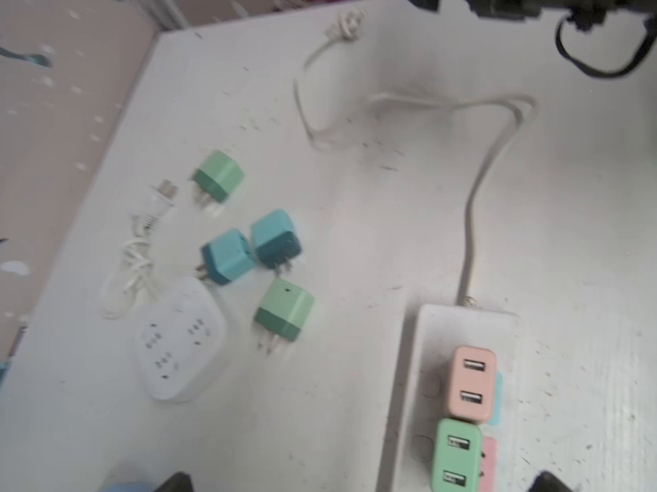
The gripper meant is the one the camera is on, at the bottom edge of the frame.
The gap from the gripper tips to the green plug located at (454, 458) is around 12.2 cm.
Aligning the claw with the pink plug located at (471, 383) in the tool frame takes 7.0 cm to the right and 5.0 cm down.
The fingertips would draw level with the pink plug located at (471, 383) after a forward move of 9.9 cm.
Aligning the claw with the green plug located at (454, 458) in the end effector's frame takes 5.6 cm to the right and 8.0 cm down.
